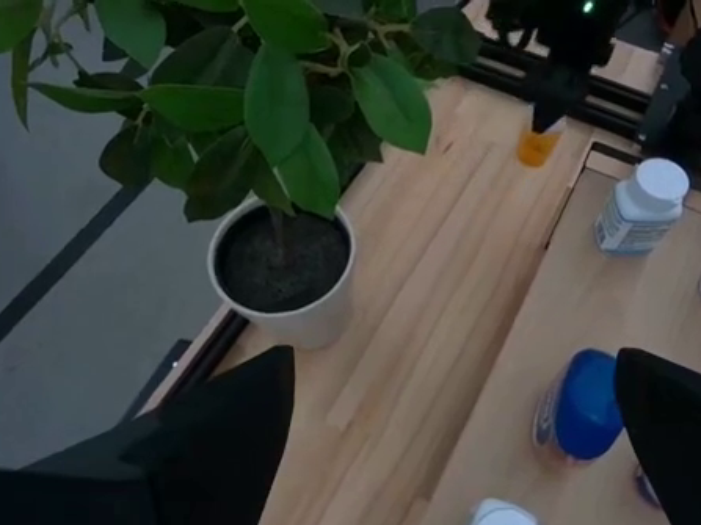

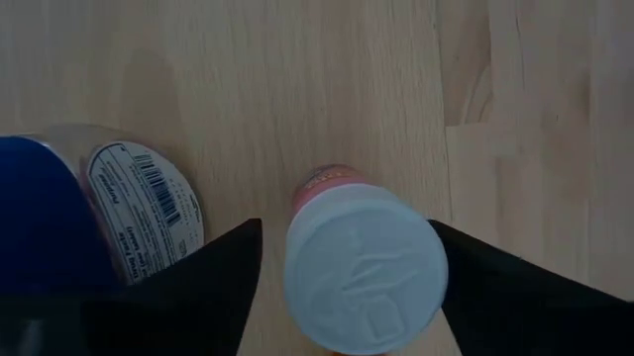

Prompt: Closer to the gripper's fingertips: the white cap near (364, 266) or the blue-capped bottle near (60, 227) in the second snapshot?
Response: white cap

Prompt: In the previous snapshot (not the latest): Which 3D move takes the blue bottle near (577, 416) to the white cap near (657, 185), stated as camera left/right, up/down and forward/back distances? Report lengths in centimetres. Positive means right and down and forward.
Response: 8.5, -15.0, 8.2

